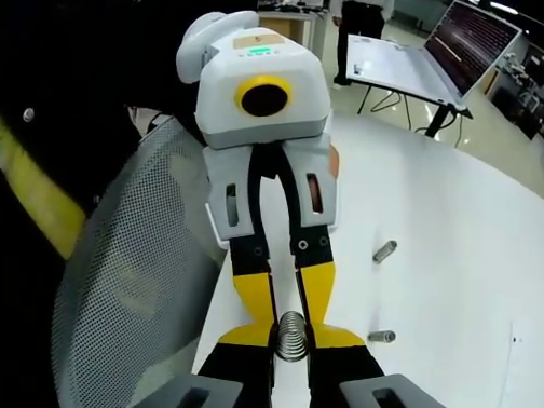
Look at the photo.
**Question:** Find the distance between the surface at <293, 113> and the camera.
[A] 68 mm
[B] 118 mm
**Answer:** B

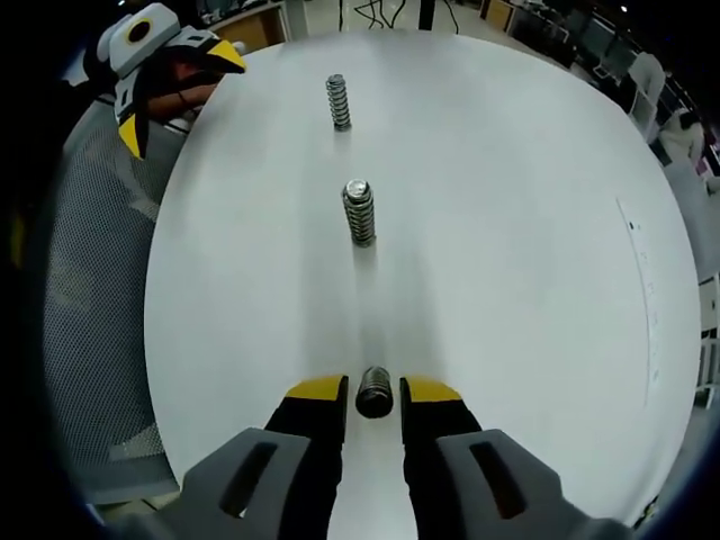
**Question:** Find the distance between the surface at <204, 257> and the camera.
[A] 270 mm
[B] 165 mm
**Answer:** B

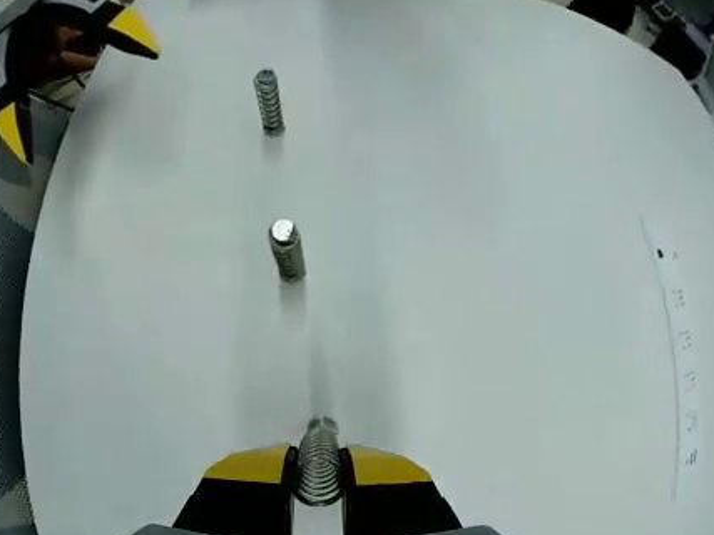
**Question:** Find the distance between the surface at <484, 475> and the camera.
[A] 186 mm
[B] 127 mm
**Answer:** A

